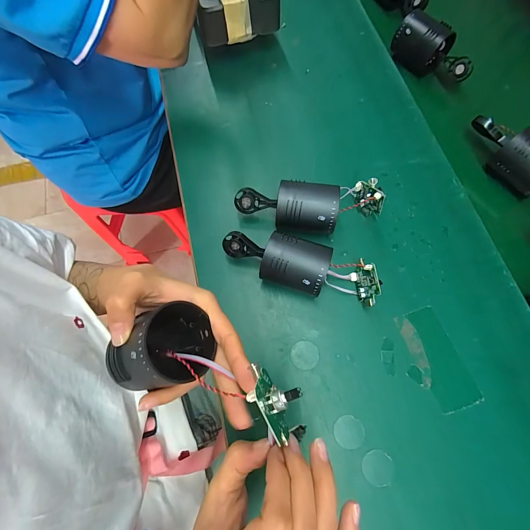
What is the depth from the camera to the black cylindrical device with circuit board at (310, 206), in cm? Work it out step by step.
Opposite edges: (235, 207), (383, 204)
Real span parallel to the image plane: about 17.0 cm
Span in pixels = sqrt((383 - 235)^2 + (207 - 204)^2) = 148 px
Focal length: about 290 px
Distance from the camera = focal length * real span / span in pixels = 290 * 17.0 / 148 = 33.3 cm
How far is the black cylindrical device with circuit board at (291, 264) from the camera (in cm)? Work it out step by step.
Opposite edges: (222, 240), (380, 291)
Real span parallel to the image plane: about 17.8 cm
Span in pixels = sqrt((380 - 222)^2 + (291 - 240)^2) = 166 px
Distance from the camera = focal length * real span / span in pixels = 290 * 17.8 / 166 = 31.1 cm
